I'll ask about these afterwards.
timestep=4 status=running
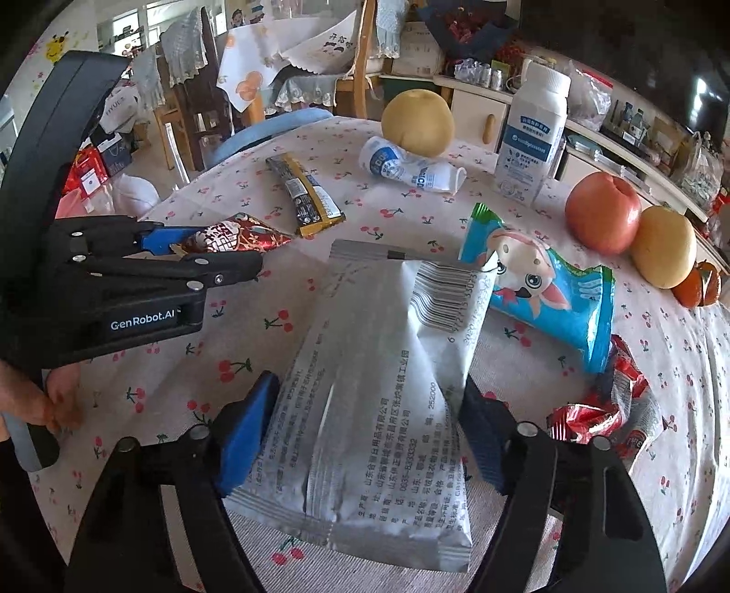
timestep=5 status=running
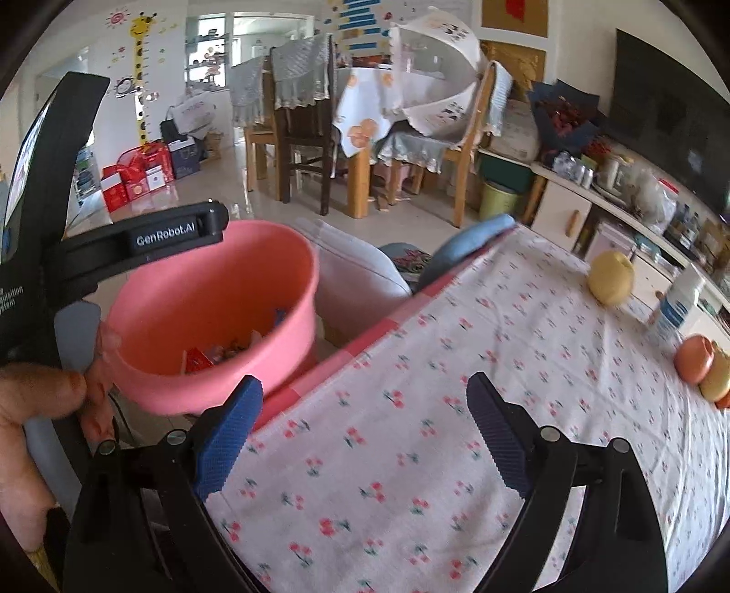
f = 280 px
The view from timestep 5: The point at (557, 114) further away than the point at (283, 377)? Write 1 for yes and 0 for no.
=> 1
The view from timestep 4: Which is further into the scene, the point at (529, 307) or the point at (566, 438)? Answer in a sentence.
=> The point at (529, 307) sits farther back.
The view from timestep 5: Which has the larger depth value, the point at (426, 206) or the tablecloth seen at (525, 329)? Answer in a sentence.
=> The point at (426, 206) is further.
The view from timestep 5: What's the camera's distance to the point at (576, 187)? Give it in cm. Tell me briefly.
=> Close to 93.6 centimetres.
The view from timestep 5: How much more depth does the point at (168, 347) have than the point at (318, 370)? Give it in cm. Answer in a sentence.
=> The point at (168, 347) is 4.5 centimetres farther back.
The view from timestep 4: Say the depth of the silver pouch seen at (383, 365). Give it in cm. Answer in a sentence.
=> The camera is 9.8 centimetres from the silver pouch seen at (383, 365).
